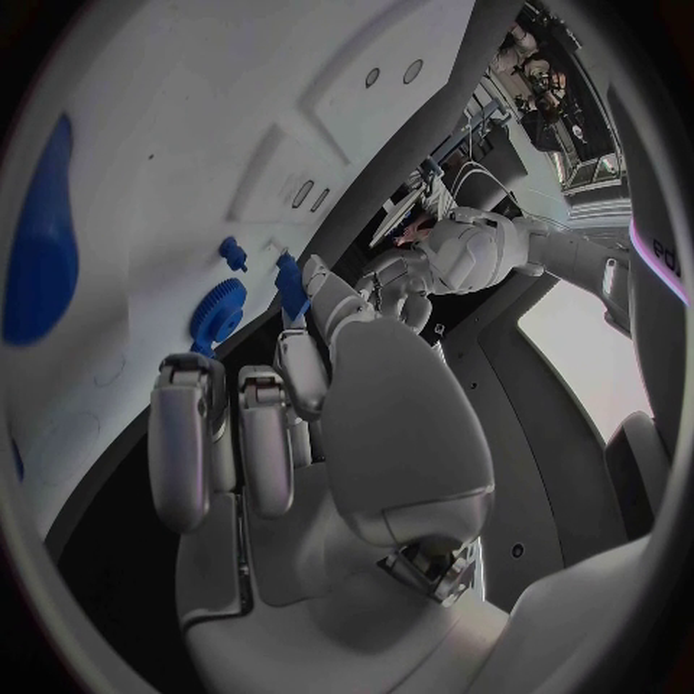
The camera's distance to the point at (x=320, y=148) comes out to 11 centimetres.
Depth-wise, of the point at (x=515, y=347) and the point at (x=291, y=177), the nearer is the point at (x=291, y=177).
The depth of the point at (x=223, y=278) is 14 centimetres.
The camera sees the point at (x=464, y=313) at a depth of 266 centimetres.
